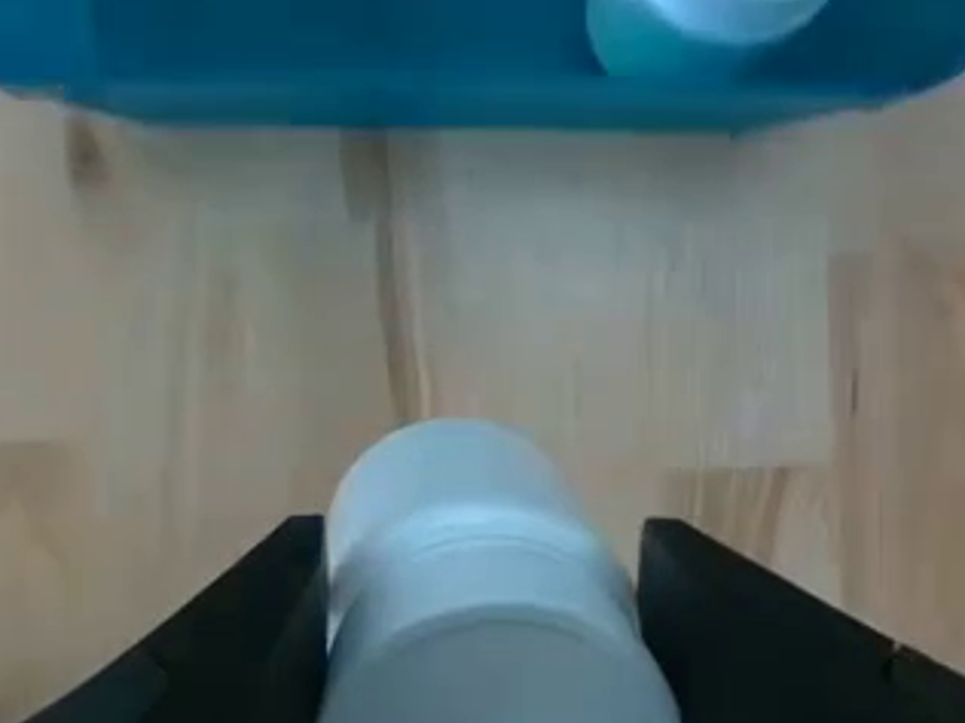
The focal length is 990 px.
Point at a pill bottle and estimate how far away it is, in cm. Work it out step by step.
Position in the image: (487, 651)
Endpoints: (328, 674), (661, 674)
Size in pixels = 661 − 328 = 333 px
Real size ≈ 3.0 cm
Depth = focal length × real size ÷ size in pixels = 990 × 3.0 ÷ 333 = 8.9 cm
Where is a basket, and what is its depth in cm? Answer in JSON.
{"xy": [178, 16], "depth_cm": 23.0}
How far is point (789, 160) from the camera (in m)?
0.23
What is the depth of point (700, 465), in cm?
23.3
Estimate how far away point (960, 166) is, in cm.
22.8
